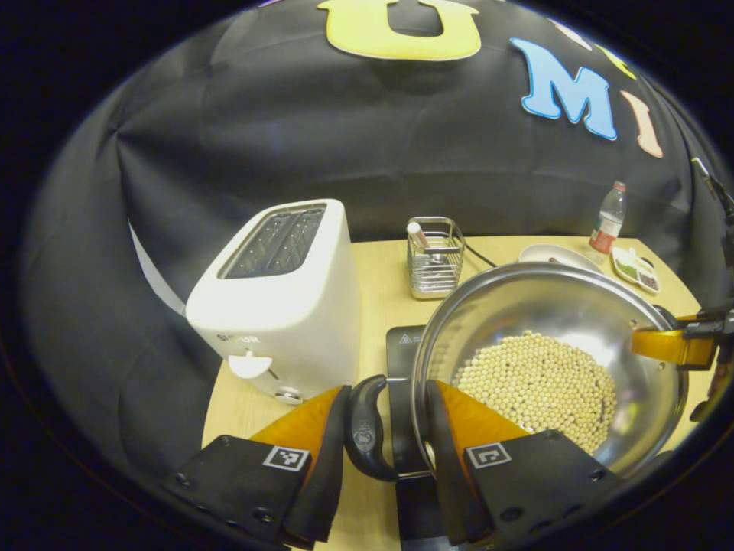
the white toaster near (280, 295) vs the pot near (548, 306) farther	the pot
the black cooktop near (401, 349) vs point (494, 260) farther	point (494, 260)
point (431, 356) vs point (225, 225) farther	point (225, 225)
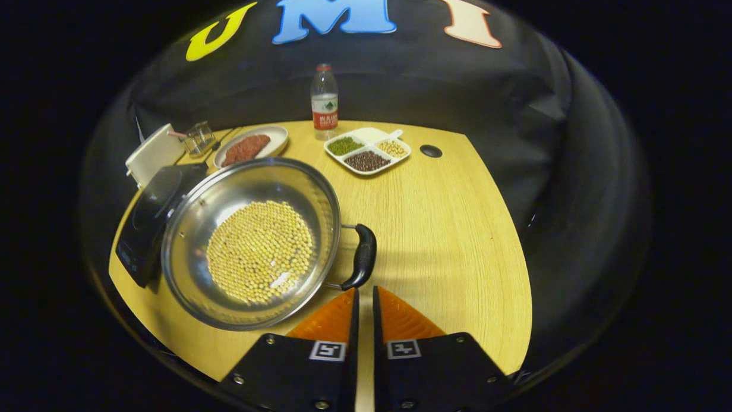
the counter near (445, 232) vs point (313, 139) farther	point (313, 139)
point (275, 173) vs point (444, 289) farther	point (275, 173)
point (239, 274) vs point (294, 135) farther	point (294, 135)
